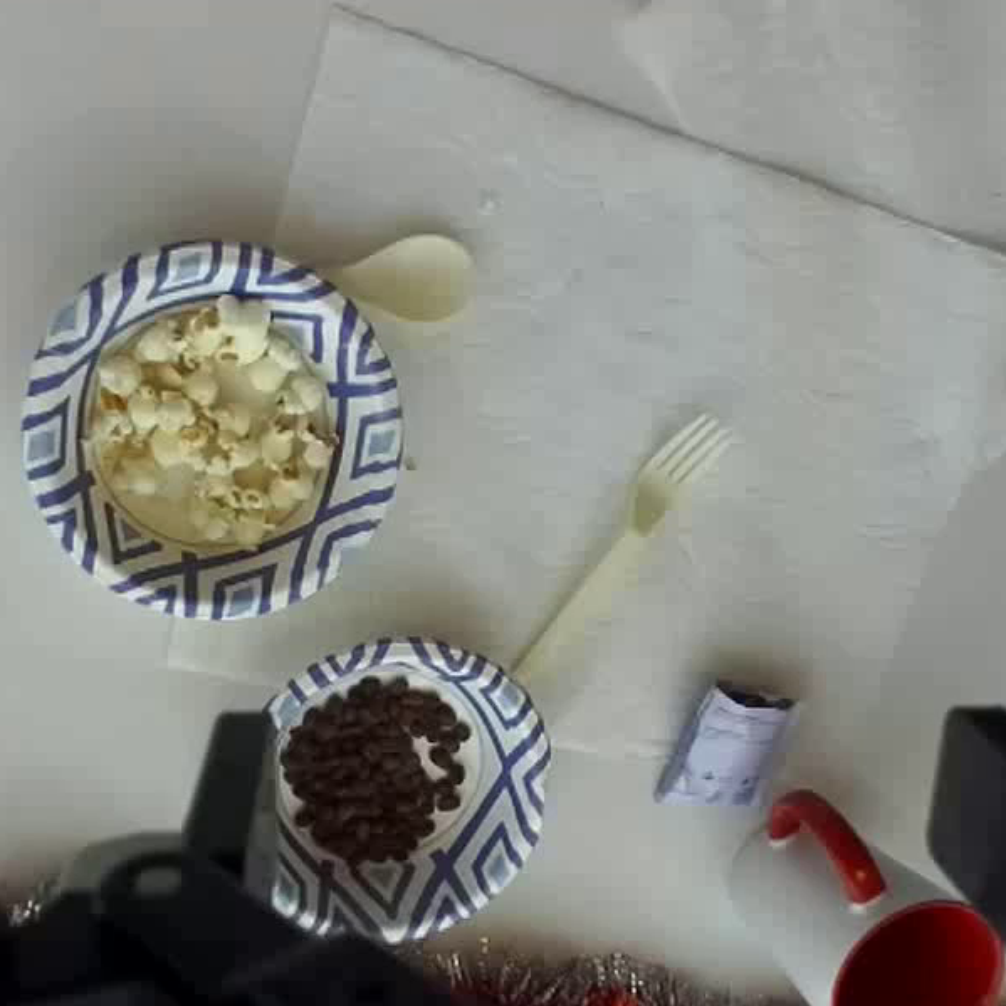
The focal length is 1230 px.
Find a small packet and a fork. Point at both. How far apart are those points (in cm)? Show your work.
Small packet: at (728, 743), depth: about 60.5 cm
Fork: at (622, 546), depth: about 57.8 cm
Difference across the image: about 11.1 cm
Depth difference = 60.5 - 57.8 = 2.7 cm
Distance = sqrt(difference across the image^2 + depth difference^2) = sqrt(11.1^2 + 2.7^2) = 11.4 cm
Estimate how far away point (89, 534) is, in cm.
49.4
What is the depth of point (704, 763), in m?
0.612
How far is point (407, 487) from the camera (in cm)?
54.8
